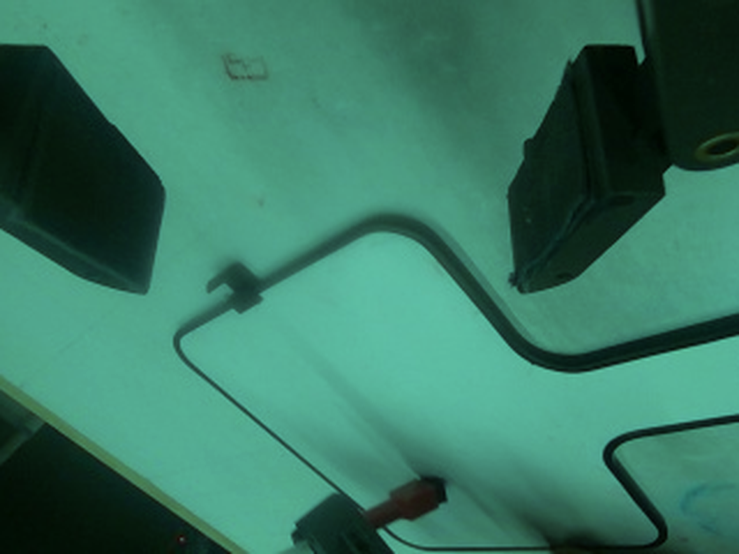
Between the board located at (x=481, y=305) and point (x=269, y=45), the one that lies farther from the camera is the board located at (x=481, y=305).
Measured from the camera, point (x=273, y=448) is 0.30m away.
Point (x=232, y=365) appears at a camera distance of 0.24m.
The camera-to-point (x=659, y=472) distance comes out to 0.20m.
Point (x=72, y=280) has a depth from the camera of 0.25m.
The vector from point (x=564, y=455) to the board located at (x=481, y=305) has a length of 0.09m.
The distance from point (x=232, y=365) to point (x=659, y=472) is 0.19m.
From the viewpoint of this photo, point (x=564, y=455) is 0.20m away.
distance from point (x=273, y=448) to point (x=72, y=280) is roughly 0.14m
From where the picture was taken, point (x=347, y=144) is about 0.15m away.
